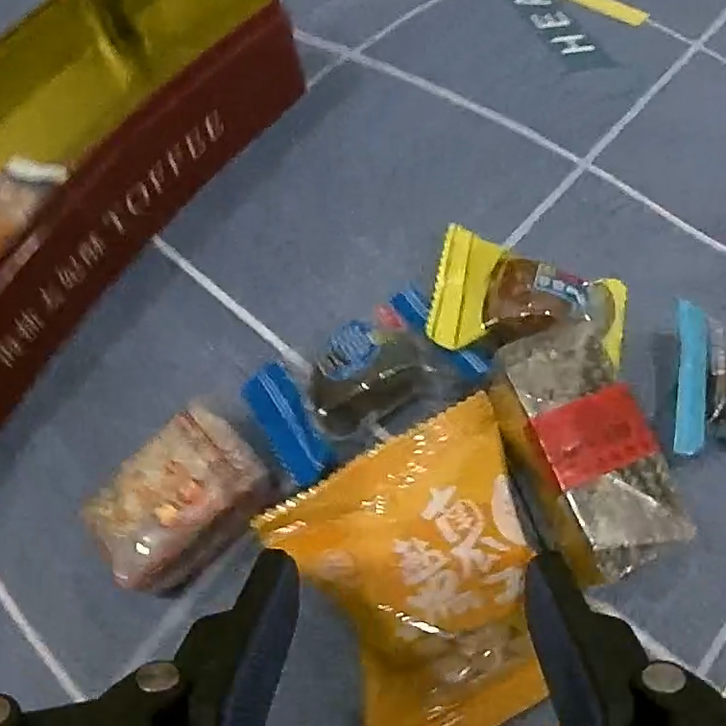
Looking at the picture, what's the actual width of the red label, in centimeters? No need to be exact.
2 cm

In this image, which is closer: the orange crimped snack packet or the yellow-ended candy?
the orange crimped snack packet

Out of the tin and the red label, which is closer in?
the red label

